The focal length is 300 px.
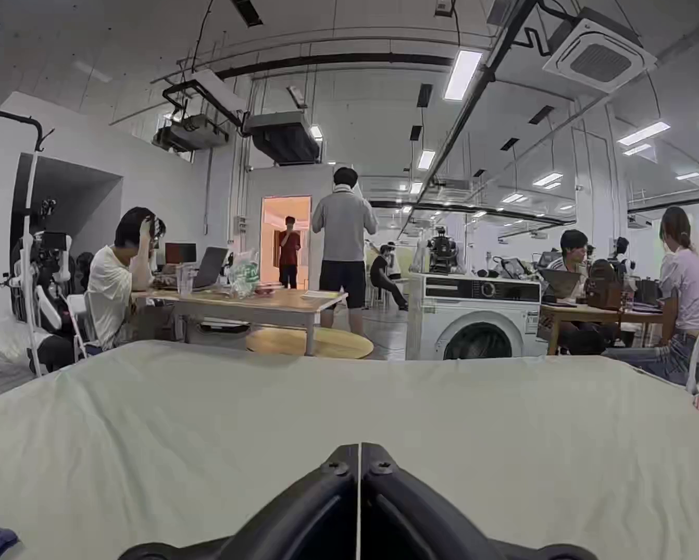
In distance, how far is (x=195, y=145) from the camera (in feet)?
17.23

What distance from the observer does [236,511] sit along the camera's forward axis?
270 mm

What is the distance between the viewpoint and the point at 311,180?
6.31 m

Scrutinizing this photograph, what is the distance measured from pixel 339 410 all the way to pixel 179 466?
1.117 ft

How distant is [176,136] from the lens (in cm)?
468.1

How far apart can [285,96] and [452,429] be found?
7427 mm

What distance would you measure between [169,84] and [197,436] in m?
5.92

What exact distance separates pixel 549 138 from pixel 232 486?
847.1 centimetres

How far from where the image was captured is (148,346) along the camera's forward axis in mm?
935

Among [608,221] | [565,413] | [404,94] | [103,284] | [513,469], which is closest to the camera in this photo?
[513,469]

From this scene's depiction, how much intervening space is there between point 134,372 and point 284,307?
0.55 metres

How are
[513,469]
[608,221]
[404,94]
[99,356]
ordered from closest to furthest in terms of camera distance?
[513,469] → [99,356] → [608,221] → [404,94]

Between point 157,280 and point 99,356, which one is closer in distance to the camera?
point 99,356

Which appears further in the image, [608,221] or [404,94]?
[404,94]

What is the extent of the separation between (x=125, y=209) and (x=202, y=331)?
2.47m

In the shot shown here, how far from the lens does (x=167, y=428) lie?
43.0cm

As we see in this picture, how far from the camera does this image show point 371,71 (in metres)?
5.45

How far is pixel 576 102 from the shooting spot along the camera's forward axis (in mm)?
4839

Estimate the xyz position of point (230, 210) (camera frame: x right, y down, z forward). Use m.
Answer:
(-2.458, -1.476, 5.795)

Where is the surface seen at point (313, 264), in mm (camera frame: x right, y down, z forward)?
(-750, -330, 6223)

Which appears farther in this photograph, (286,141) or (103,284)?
(286,141)

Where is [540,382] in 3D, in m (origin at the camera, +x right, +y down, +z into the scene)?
(0.560, 0.287, 0.713)

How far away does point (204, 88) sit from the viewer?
3.48 metres
